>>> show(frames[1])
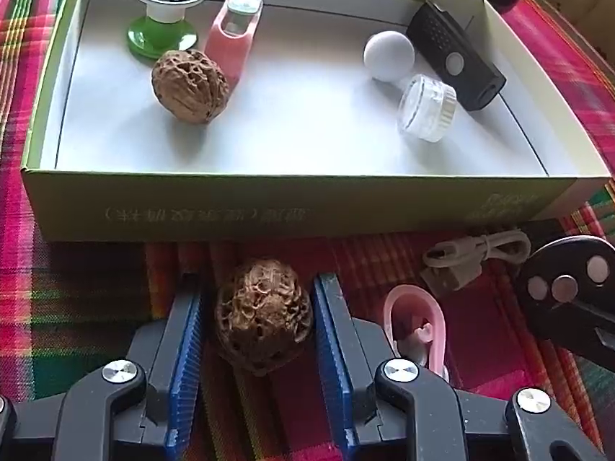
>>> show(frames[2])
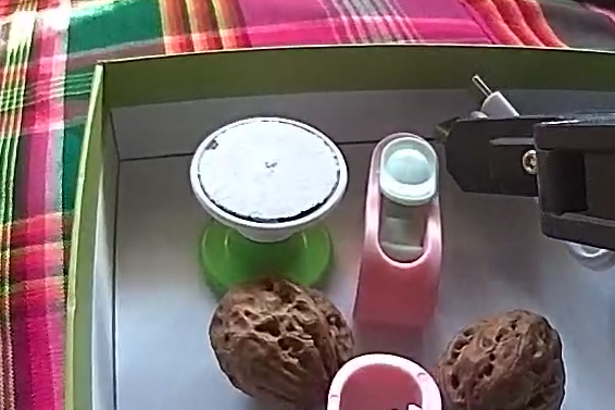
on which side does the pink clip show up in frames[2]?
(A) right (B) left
A
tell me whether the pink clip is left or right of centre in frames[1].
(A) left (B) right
B
